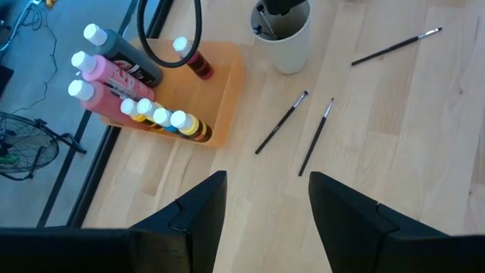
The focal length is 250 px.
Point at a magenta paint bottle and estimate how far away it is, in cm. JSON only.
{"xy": [101, 71], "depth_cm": 40.2}
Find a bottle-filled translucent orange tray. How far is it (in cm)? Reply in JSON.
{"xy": [204, 98], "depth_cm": 49.1}
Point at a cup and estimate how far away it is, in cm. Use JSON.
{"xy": [286, 50], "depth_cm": 35.8}
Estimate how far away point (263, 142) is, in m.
0.43
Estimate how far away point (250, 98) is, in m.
0.46
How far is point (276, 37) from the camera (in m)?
0.39
